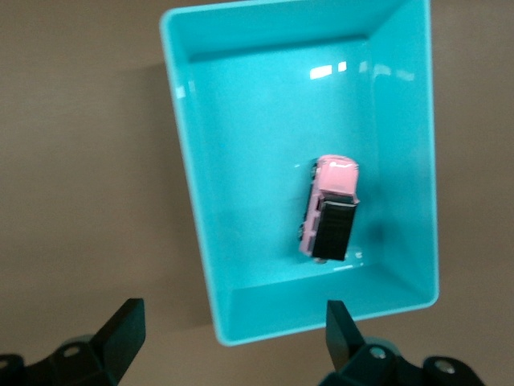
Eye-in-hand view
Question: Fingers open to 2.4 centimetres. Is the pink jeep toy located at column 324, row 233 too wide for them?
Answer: Yes.

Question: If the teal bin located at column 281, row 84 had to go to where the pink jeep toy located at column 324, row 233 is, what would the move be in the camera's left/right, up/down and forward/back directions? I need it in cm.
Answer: Right: 4.6 centimetres / down: 16.1 centimetres / forward: 0.1 centimetres.

